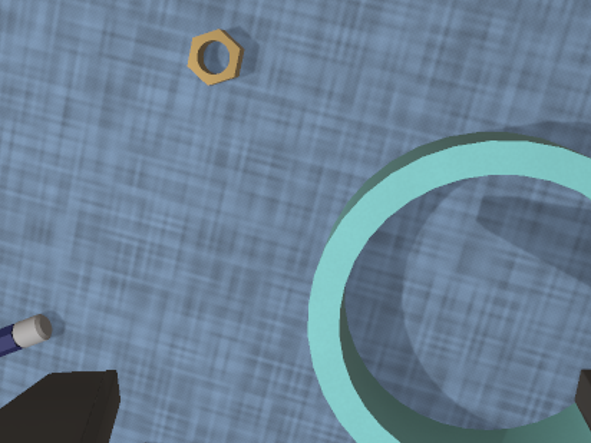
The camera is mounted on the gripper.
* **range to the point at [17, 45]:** 20.7 centimetres
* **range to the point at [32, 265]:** 22.0 centimetres
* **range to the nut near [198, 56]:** 19.6 centimetres
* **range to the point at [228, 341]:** 21.7 centimetres
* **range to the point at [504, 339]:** 20.7 centimetres
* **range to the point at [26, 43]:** 20.6 centimetres
